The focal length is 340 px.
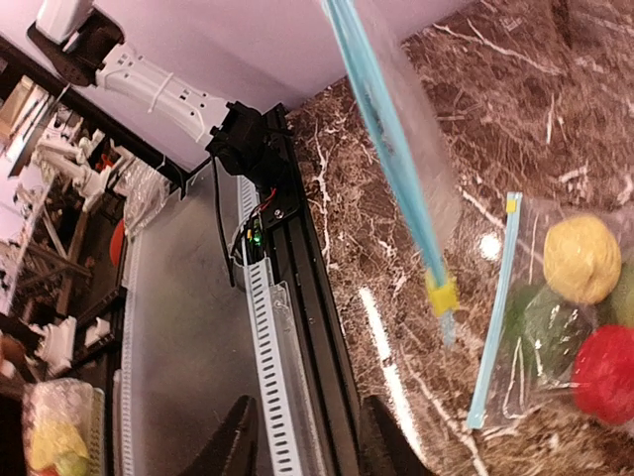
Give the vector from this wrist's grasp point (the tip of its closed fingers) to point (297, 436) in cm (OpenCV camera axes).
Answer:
(-1.2, 17.2, 24.7)

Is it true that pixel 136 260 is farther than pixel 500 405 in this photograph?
Yes

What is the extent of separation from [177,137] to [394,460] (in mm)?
753

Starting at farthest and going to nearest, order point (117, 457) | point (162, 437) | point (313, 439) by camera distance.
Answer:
point (117, 457), point (162, 437), point (313, 439)

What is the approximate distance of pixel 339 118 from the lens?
0.551m

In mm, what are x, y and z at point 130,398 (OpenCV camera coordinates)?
(-342, 307, 545)

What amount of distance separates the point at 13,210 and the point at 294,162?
4.100m

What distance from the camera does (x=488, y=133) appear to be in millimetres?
374

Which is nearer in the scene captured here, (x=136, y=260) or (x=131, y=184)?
(x=136, y=260)

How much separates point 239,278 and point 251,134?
215 mm

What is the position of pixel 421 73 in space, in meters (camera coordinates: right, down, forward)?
(0.186, -0.269, 0.489)

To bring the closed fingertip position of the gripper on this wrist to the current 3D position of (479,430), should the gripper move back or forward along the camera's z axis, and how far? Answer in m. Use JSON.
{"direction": "forward", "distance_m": 0.153}

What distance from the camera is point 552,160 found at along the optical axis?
31.0 cm

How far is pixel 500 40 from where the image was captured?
0.423 metres

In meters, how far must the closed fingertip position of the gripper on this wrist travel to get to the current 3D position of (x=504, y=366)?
0.210

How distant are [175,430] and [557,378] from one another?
0.507 meters

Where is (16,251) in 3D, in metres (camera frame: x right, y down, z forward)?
(-2.642, 0.113, 2.293)

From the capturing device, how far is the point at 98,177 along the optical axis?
1123mm

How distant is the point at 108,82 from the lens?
14.55 inches

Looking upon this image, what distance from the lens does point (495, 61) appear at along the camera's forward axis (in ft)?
1.351

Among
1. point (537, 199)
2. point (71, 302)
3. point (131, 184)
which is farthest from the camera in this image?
point (71, 302)

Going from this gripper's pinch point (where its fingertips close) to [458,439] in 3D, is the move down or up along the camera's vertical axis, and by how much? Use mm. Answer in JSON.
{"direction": "down", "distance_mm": 132}

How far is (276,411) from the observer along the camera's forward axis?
0.372m

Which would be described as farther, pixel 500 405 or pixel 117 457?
pixel 117 457

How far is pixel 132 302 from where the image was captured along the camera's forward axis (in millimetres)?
681

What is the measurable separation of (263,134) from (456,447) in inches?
17.85

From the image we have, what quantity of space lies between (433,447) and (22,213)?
4426 millimetres
